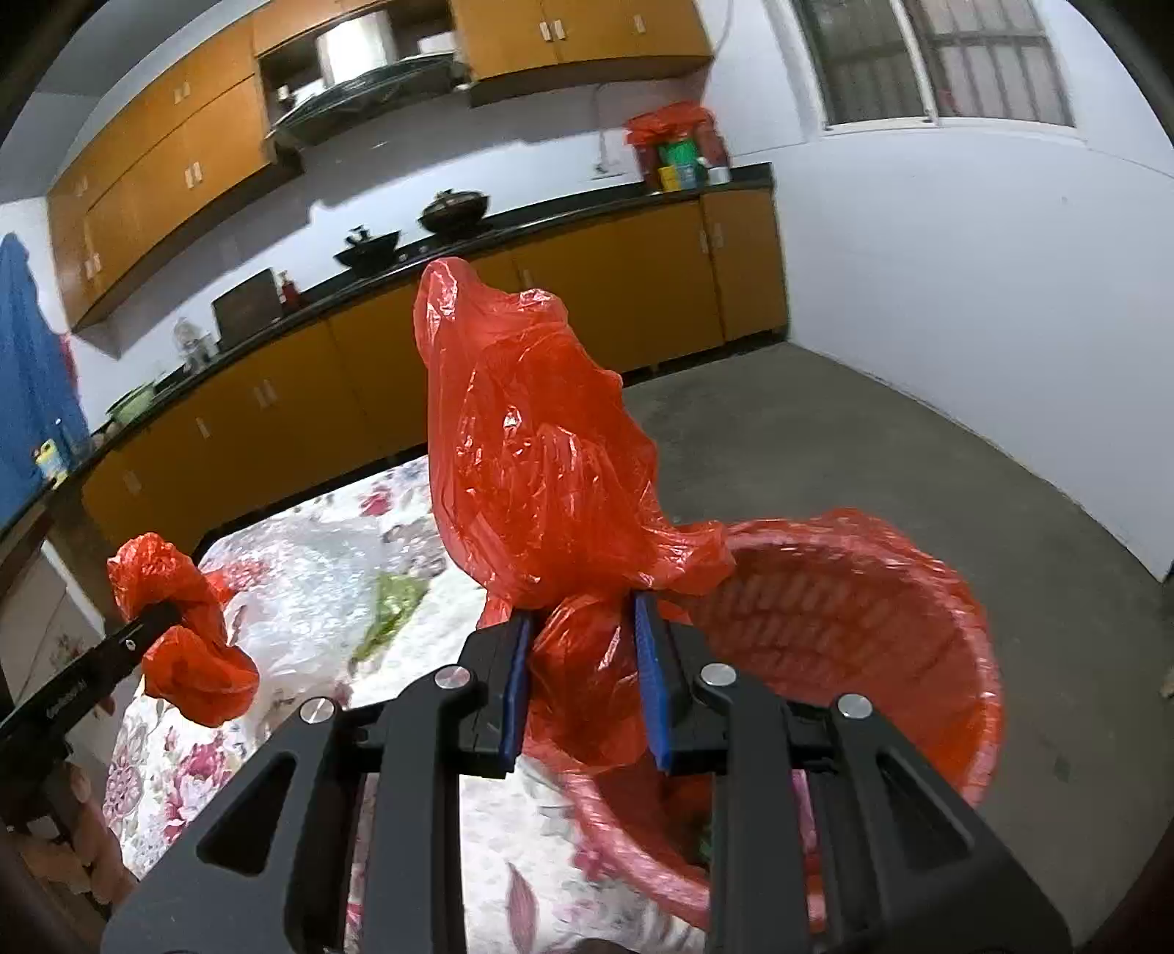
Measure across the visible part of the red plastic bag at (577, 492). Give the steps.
Physical span ~ 6.1 cm
Endpoints: (447, 549), (656, 458)
Apparent span = sqrt((656 - 447)**2 + (549 - 458)**2) = 228 px
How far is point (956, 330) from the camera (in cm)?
99.7
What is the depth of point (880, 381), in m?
1.448
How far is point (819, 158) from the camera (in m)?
1.218
